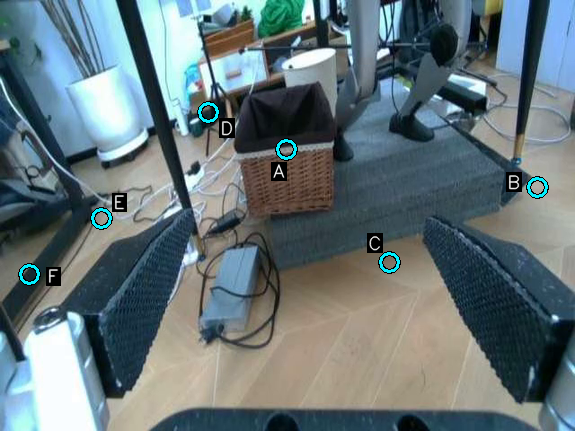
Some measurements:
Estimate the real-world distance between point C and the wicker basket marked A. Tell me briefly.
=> Estimated: 17 inches.
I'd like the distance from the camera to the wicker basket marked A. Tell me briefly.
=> 36 inches from the camera.
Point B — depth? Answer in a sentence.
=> It's 40 inches away.
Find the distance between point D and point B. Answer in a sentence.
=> It's about 80 inches.
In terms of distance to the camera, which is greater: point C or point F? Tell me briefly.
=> Point F.
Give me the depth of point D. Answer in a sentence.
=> Point D sits about 91 inches away.
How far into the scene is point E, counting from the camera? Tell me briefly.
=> Depth: 67 inches.
